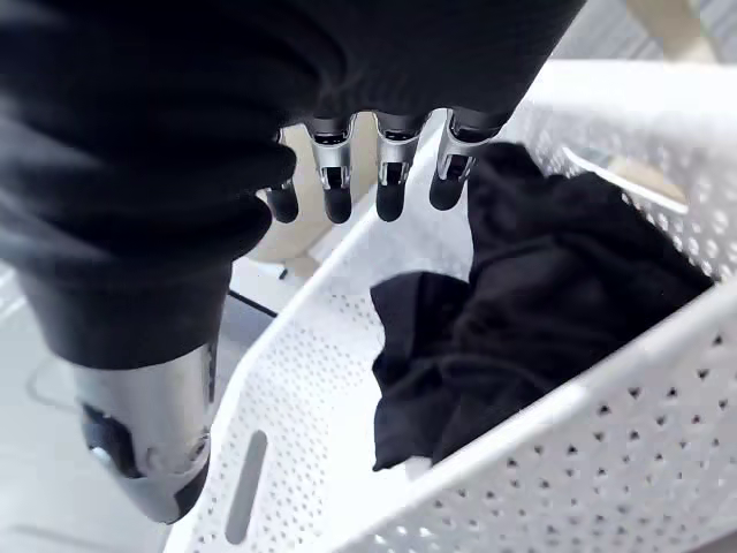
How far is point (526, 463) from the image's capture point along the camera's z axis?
11.6 cm

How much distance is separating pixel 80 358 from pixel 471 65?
99mm

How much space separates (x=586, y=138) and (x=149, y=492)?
0.794 ft

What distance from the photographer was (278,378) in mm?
368

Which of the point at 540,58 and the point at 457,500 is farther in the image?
the point at 457,500

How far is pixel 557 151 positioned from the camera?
21.0cm

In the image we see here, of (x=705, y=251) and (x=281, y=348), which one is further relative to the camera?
(x=281, y=348)

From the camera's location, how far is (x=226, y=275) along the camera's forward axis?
8.3cm

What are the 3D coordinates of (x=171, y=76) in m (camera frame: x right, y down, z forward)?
(-0.025, -0.028, 0.046)

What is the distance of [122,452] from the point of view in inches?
3.64

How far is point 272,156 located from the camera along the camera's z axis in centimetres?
6.1

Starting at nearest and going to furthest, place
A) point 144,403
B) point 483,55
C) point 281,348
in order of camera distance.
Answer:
point 483,55 → point 144,403 → point 281,348

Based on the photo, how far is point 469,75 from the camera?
0.225 feet

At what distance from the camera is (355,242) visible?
1.013 feet

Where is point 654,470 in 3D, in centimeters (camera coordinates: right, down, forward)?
(10.3, 6.3, 12.0)

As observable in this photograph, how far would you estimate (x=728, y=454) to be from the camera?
0.12 meters

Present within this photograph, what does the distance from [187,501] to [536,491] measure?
4.93 inches

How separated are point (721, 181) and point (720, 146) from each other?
0.01 meters

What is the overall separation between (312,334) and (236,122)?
0.31 meters

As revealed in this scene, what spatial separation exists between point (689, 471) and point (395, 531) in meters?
0.11

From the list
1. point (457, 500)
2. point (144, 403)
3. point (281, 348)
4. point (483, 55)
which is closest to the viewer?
point (483, 55)

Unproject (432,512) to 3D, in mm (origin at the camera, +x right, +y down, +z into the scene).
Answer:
(28, 85, 133)

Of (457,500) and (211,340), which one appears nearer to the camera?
(211,340)
